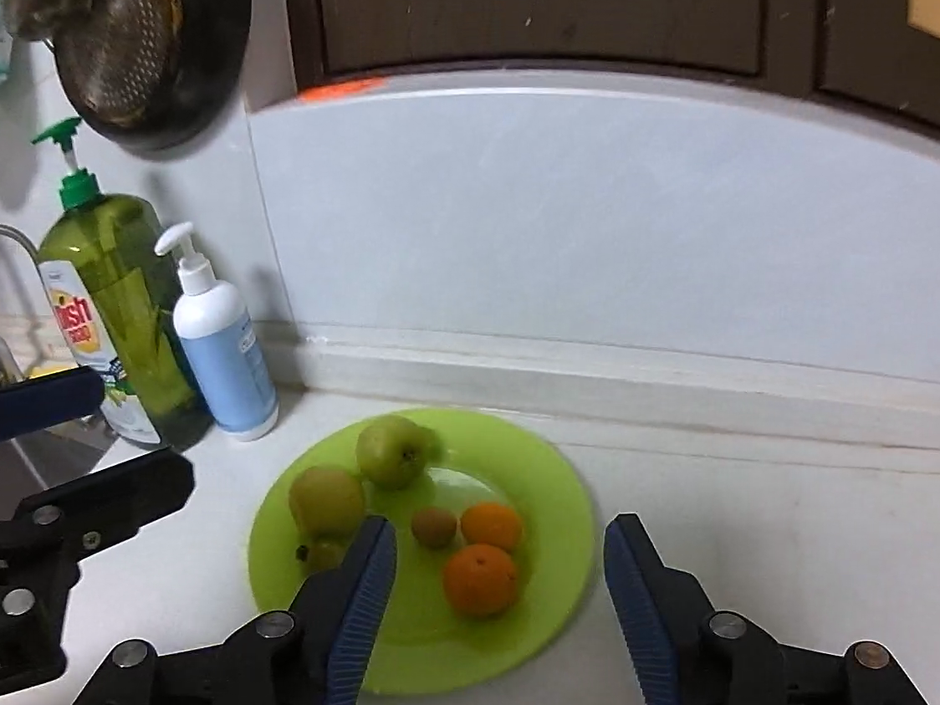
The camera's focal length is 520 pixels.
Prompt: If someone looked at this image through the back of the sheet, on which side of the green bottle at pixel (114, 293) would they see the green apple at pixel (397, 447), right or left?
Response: left

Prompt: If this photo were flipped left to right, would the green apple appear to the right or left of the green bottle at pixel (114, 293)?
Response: left

